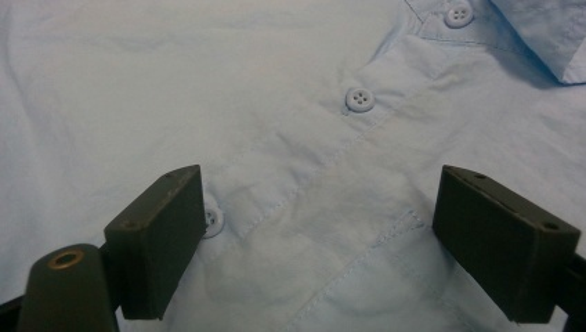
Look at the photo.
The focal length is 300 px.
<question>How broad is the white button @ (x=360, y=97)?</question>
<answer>0.5 inches</answer>
